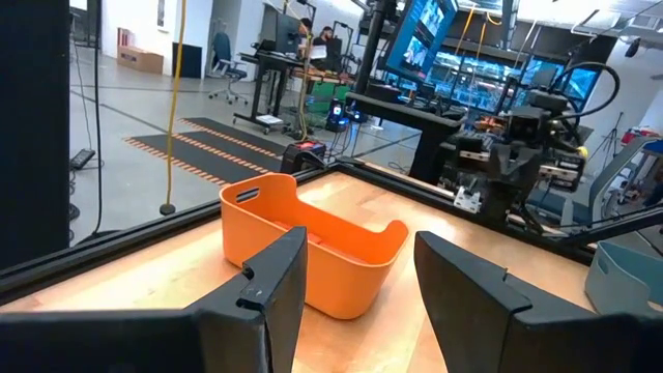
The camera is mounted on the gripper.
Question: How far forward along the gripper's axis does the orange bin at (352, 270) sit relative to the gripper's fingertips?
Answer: Around 168 mm to go.

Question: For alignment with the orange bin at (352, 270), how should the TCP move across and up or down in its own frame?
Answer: You'd move 6 mm right and 120 mm down.

